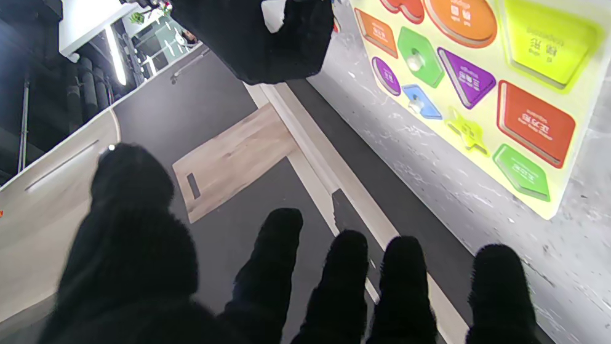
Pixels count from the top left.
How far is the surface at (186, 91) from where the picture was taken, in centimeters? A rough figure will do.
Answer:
105
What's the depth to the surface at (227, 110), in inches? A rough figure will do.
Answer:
36
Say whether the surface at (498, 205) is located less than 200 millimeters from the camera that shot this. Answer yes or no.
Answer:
No
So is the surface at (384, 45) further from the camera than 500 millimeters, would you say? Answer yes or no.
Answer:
No
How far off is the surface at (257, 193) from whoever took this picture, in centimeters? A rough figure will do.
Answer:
74
